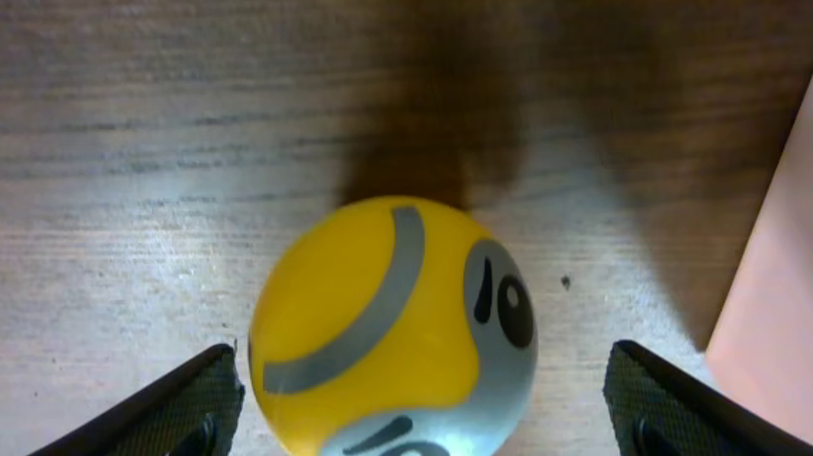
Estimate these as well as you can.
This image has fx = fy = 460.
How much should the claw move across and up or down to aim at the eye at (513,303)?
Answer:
1.6 centimetres right / 2.0 centimetres up
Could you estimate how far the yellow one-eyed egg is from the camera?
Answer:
7.2 centimetres
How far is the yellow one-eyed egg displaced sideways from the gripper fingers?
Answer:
0.4 centimetres left
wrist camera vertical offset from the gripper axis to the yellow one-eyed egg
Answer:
2.3 centimetres up
